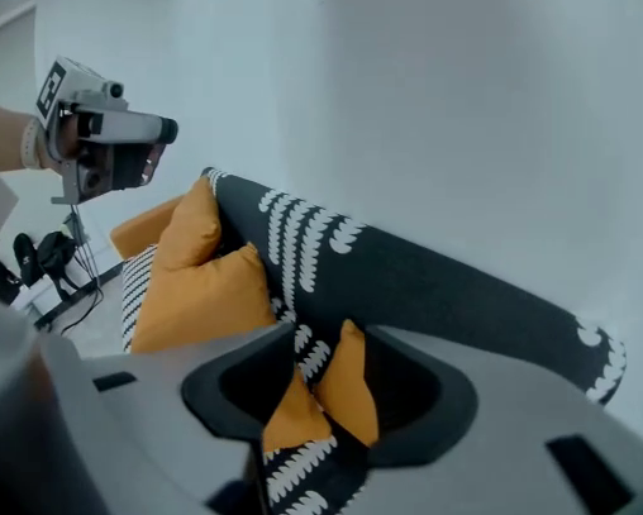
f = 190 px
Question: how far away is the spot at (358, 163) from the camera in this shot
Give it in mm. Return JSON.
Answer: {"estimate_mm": 281}

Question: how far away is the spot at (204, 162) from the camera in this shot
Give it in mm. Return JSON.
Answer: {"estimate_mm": 974}

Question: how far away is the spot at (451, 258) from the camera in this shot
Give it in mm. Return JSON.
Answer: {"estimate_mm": 249}

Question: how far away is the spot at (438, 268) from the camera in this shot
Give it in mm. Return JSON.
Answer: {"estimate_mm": 251}

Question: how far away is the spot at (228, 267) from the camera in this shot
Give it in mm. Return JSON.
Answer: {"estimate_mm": 507}

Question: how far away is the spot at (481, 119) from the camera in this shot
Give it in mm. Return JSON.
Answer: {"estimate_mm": 131}

